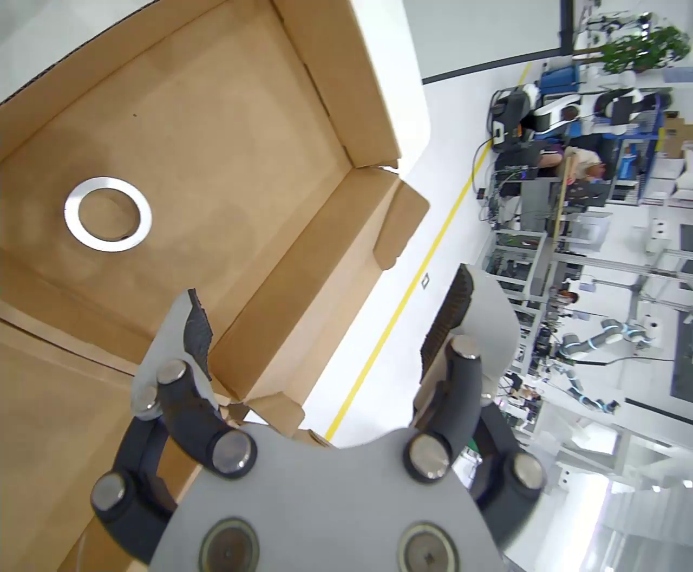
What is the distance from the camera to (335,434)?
1732 millimetres

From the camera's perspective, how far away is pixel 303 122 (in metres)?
0.279

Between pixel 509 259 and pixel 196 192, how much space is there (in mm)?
4095

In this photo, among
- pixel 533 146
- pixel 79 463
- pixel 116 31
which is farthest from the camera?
pixel 533 146

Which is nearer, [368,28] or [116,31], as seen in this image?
[116,31]

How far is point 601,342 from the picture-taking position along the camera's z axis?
2253 millimetres

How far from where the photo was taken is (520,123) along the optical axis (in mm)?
2453

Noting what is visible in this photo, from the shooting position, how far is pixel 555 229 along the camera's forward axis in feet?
9.382

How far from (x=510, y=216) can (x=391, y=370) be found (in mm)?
3125

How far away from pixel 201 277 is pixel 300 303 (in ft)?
0.308

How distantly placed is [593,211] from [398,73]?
3.648 metres

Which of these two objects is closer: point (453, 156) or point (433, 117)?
point (433, 117)

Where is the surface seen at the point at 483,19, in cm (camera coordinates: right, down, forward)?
(30.3, -52.0, 48.2)

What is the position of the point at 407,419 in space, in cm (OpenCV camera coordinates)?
(73.8, 147.5, 260.7)

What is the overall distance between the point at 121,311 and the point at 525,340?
3.559 m

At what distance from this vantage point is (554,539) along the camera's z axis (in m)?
3.404

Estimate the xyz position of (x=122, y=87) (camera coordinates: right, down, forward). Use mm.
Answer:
(-145, -129, 168)

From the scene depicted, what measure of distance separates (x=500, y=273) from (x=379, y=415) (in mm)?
2606

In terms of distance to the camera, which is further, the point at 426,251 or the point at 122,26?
the point at 426,251

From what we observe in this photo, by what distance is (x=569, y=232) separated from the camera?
282.6 cm

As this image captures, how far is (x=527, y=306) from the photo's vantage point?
3.010m

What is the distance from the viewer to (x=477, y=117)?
230.8cm

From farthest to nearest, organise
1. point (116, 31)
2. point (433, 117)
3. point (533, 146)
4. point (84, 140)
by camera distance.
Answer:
1. point (533, 146)
2. point (433, 117)
3. point (84, 140)
4. point (116, 31)
